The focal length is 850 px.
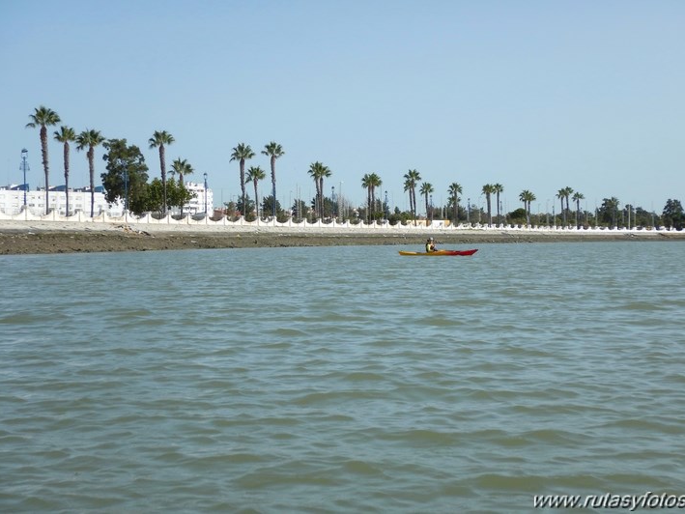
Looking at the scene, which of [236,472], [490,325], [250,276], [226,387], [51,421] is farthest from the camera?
[250,276]

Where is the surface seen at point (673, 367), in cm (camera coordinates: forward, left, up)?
(1275, -496, -166)

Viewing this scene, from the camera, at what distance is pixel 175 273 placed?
39.5 metres

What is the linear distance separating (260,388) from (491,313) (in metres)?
10.8

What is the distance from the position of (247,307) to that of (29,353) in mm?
8607

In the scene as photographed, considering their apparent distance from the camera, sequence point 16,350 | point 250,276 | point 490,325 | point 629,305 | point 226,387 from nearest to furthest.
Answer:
point 226,387 → point 16,350 → point 490,325 → point 629,305 → point 250,276

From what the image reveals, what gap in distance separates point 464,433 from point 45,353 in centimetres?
857

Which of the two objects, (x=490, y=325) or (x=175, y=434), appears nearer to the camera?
(x=175, y=434)

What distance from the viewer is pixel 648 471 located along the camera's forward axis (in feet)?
24.7

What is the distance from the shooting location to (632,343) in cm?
1549

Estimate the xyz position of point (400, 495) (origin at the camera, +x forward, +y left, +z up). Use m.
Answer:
(7.05, -0.48, -1.96)

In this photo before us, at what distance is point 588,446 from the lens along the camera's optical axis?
832 cm

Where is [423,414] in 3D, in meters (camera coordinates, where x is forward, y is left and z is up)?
(9.76, -0.93, -1.79)

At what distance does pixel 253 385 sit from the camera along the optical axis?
11.6 m

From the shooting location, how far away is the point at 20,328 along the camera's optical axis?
1839 cm

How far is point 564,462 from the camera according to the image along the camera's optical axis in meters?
7.83

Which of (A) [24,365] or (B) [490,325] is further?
(B) [490,325]

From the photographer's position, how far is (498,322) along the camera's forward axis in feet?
62.5

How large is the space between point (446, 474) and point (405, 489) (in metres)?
0.55

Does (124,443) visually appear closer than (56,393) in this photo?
Yes

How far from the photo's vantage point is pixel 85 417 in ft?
32.0

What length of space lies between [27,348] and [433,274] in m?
26.5

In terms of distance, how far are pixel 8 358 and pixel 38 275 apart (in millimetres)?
23413
